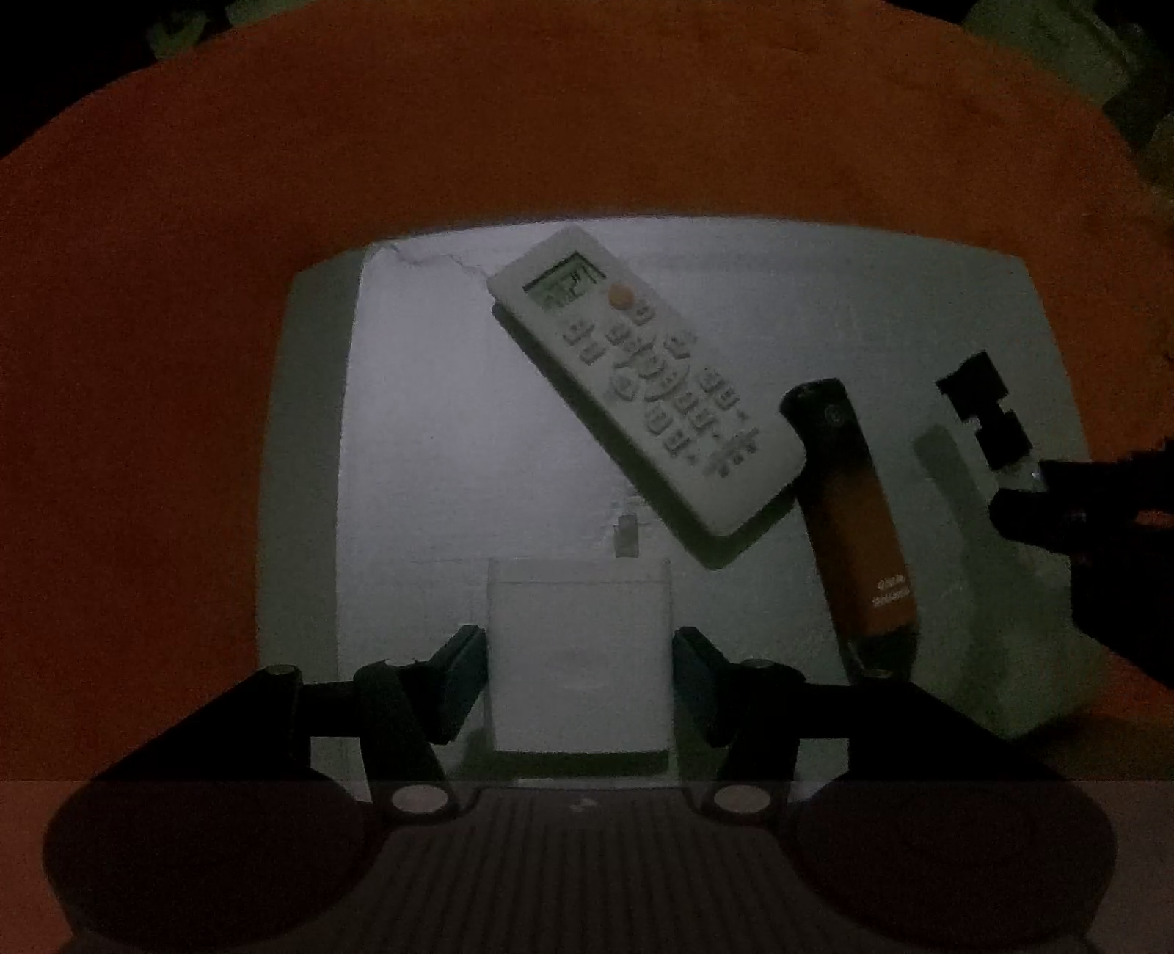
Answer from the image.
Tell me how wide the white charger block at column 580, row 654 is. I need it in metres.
0.048 m
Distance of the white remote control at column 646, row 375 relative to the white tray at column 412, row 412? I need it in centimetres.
9.2 cm
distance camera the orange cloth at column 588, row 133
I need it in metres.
0.256 m
